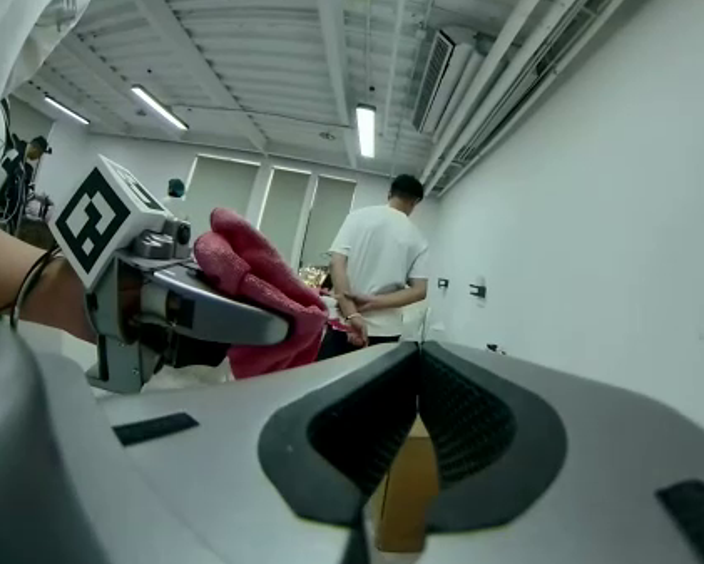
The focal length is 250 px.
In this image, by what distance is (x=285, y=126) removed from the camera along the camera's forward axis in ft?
12.34

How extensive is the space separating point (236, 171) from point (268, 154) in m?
0.76

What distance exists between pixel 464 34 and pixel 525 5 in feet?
2.10

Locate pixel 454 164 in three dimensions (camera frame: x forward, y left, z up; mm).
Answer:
(3138, -1439, 1670)

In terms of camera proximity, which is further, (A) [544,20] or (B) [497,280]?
(B) [497,280]

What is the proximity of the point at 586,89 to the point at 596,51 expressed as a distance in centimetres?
25.2

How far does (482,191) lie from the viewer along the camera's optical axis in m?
2.46

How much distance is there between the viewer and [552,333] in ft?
3.80

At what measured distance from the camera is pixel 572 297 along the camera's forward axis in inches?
39.76

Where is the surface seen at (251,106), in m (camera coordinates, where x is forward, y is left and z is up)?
(3.339, 1.717, 2.618)

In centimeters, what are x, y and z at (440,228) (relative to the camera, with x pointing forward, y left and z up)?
(446.9, -166.1, 98.5)

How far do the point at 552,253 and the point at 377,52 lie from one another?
225.5cm

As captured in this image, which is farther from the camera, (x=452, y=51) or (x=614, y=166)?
(x=452, y=51)

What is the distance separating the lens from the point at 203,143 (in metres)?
4.63

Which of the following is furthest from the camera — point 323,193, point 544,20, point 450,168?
point 323,193

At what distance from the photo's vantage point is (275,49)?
6.363 ft

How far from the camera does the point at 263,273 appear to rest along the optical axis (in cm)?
18.7

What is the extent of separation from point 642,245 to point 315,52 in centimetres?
298.6

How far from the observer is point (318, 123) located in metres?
3.23

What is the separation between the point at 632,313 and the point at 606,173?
0.69 meters

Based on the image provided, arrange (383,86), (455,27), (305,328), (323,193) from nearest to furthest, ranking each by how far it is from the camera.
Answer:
(305,328), (455,27), (383,86), (323,193)

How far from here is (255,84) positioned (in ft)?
8.84

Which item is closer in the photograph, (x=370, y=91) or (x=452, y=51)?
(x=452, y=51)
